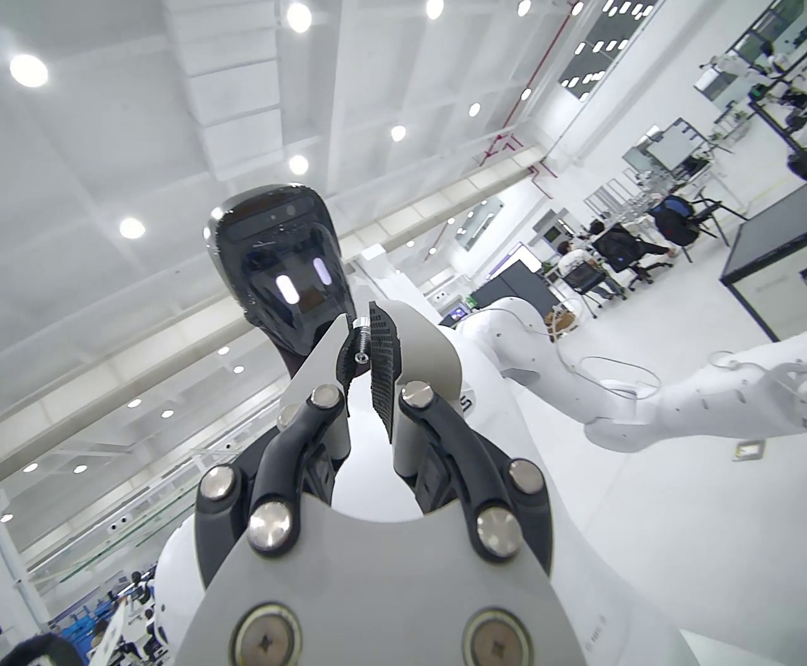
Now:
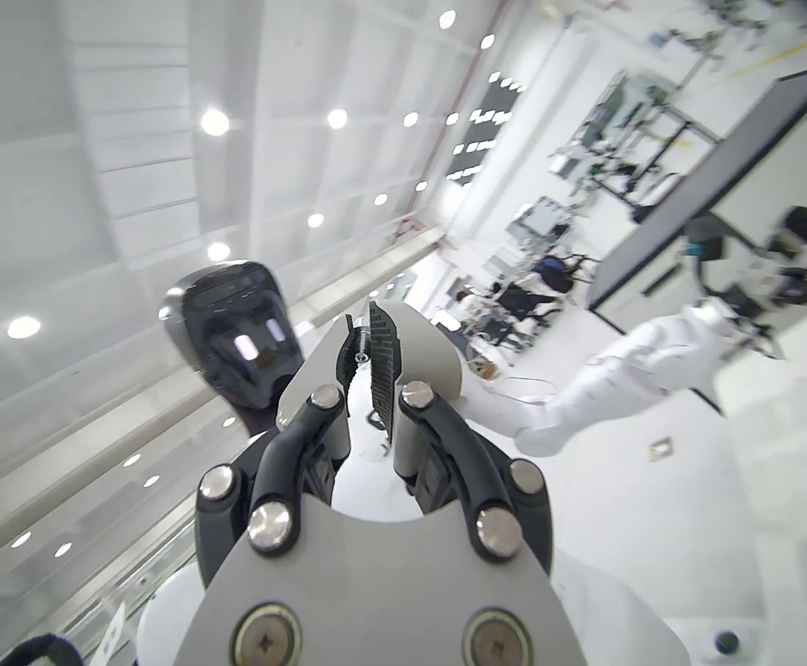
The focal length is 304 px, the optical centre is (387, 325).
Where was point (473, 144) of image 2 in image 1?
[602, 43]
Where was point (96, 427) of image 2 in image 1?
[197, 320]
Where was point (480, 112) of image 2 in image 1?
[616, 3]
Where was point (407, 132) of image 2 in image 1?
[518, 23]
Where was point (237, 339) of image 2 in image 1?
[278, 279]
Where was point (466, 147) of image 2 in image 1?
[592, 46]
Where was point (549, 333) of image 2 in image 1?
[650, 291]
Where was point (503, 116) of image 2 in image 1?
[646, 9]
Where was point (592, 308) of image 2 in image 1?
[725, 280]
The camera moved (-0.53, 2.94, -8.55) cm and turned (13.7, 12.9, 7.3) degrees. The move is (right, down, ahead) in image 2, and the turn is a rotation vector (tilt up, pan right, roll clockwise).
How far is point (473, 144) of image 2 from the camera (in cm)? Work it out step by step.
Match in image 1: (602, 43)
Lens distortion: too large to triangulate
Depth ~ 572.4 cm
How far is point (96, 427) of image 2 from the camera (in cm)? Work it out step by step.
Match in image 1: (197, 320)
Lens distortion: too large to triangulate
Depth ~ 357.8 cm
